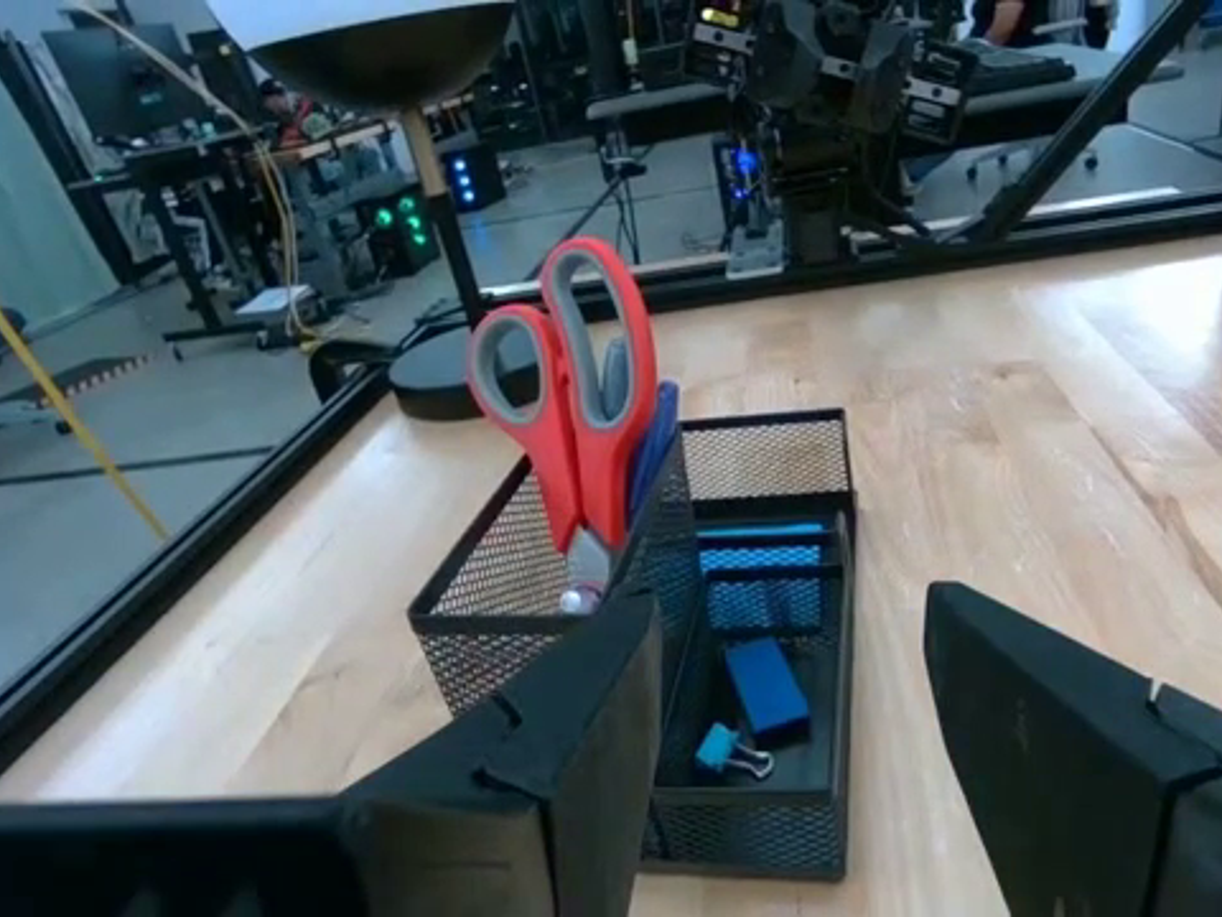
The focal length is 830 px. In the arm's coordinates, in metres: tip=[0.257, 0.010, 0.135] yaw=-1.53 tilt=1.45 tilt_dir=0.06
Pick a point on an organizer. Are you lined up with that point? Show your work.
Organizer: at (737, 551)
Spot straight below the gripper: below the picture
Offset right in the picture ≈ -0.022 m
Offset up in the picture ≈ 0.234 m
Picture right, in the arm's axes = (cos(yaw), sin(yaw)) = (cos(-1.53), sin(-1.53)) = (0.041, -0.999)
Picture up, in the arm's axes = (-sin(yaw), cos(yaw)) = (0.999, 0.041)
Move = offset right · picture right + offset up · picture up = -0.022 · (0.041, -0.999) + 0.234 · (0.999, 0.041) = (0.233, 0.032) m
New position = tip + move = (0.257, 0.010) + (0.233, 0.032) = (0.490, 0.042) m
Length of the move = √(0.233² + 0.032²) = 0.235 m
Lined up (within 0.02 m)? 0.235 ≥ 0.02, so no
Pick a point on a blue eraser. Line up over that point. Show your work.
Blue eraser: at (759, 666)
Spot straight below the gripper: below the picture
Offset right in the picture ≈ -0.016 m
Offset up in the picture ≈ 0.157 m
Picture right, in the arm's axes = (cos(yaw), sin(yaw)) = (cos(-1.53), sin(-1.53)) = (0.041, -0.999)
Picture up, in the arm's axes = (-sin(yaw), cos(yaw)) = (0.999, 0.041)
Move = offset right · picture right + offset up · picture up = -0.016 · (0.041, -0.999) + 0.157 · (0.999, 0.041) = (0.156, 0.022) m
New position = tip + move = (0.257, 0.010) + (0.156, 0.022) = (0.413, 0.032) m
Length of the move = √(0.156² + 0.022²) = 0.158 m
Already lined up (within 0.02 m)? 0.158 ≥ 0.02, so no
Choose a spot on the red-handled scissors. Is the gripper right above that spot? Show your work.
Red-handled scissors: at (579, 431)
Spot straight below the gripper: below the picture
Offset right in the picture ≈ -0.062 m
Offset up in the picture ≈ 0.159 m
Picture right, in the arm's axes = (cos(yaw), sin(yaw)) = (cos(-1.53), sin(-1.53)) = (0.041, -0.999)
Picture up, in the arm's axes = (-sin(yaw), cos(yaw)) = (0.999, 0.041)
Move = offset right · picture right + offset up · picture up = -0.062 · (0.041, -0.999) + 0.159 · (0.999, 0.041) = (0.156, 0.068) m
New position = tip + move = (0.257, 0.010) + (0.156, 0.068) = (0.413, 0.078) m
Length of the move = √(0.156² + 0.068²) = 0.170 m
Lined up (within 0.02 m)? 0.170 ≥ 0.02, so no
